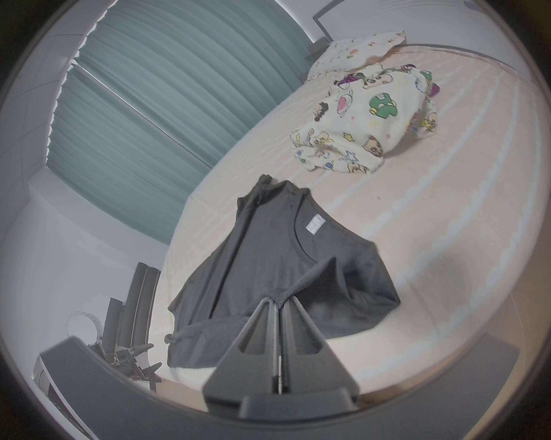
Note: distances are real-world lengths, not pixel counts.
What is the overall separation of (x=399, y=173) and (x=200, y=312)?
20.12 inches

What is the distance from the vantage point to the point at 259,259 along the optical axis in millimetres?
285

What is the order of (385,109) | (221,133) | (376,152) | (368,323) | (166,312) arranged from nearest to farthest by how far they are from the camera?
1. (368,323)
2. (385,109)
3. (376,152)
4. (166,312)
5. (221,133)

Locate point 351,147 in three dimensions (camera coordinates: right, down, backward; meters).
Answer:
(0.134, -0.127, -0.228)

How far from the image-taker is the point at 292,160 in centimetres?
40.2

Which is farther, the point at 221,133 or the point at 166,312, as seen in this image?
the point at 221,133

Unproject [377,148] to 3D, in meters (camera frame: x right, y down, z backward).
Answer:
(0.162, -0.114, -0.192)

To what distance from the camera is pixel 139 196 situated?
5.158ft

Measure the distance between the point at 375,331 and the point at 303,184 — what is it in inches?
11.31

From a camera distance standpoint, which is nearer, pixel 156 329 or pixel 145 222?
pixel 156 329

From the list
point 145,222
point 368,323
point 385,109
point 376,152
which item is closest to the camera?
point 368,323

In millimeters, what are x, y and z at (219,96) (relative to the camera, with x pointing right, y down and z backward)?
(-530, -1180, -1104)

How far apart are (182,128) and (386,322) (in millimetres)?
1841

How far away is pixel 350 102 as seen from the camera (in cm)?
20.0

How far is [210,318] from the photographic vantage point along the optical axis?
0.924 ft

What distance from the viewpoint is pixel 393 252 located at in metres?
0.149

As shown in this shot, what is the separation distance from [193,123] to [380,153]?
1.657 metres

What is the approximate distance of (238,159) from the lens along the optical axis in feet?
2.580

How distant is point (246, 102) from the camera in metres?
1.203

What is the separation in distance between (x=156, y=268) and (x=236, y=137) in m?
2.192

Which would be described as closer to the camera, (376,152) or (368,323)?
(368,323)

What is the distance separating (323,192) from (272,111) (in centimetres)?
105.5

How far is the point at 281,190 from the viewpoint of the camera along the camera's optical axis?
1.132ft
